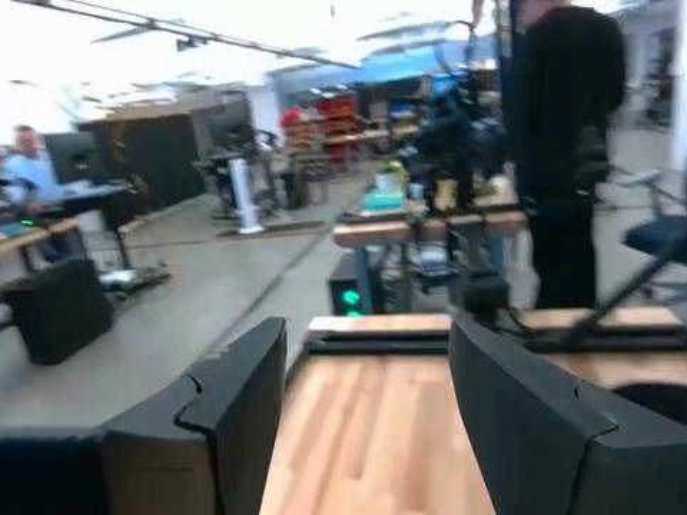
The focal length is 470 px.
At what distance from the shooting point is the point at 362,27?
5590mm

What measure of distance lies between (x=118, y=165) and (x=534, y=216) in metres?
3.801

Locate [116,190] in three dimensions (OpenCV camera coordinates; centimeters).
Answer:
(-206.3, -60.4, 416.1)

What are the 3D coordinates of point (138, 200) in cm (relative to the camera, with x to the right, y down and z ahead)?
(-198.1, -54.4, 442.2)

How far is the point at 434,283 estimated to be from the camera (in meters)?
2.965

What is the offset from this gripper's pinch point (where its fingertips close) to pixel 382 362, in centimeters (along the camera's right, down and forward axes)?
(7.0, 19.0, 81.5)

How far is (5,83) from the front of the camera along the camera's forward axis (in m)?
4.525

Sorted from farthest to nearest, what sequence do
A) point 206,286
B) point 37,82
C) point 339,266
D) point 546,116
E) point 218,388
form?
1. point 37,82
2. point 206,286
3. point 339,266
4. point 546,116
5. point 218,388

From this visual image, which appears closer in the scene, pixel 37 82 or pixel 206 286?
pixel 206 286

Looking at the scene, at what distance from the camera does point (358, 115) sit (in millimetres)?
5954

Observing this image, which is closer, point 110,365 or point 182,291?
point 110,365

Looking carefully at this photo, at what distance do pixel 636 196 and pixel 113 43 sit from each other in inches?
227.22

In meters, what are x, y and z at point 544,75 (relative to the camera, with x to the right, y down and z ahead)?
(0.769, -0.698, 1.784)

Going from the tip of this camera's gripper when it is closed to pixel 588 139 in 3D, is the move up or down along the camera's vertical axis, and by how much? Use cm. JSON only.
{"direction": "up", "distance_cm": 46.2}

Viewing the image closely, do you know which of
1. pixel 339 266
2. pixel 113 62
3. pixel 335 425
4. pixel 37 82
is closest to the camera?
pixel 335 425

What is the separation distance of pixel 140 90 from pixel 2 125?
1.533 m

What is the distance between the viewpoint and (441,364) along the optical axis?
88.8 centimetres

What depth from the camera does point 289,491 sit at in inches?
24.96

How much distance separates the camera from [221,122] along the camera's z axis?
5.906 meters

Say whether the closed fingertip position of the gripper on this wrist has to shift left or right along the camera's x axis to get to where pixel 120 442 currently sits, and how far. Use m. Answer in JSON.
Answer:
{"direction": "left", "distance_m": 0.026}

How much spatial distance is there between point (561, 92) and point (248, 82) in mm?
4746

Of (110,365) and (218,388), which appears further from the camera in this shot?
(110,365)

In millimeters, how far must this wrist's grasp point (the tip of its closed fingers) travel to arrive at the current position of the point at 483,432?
31

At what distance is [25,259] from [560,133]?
3747 millimetres

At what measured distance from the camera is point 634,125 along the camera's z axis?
5199mm

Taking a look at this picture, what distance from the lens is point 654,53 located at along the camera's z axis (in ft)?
16.032

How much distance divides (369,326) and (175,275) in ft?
13.457
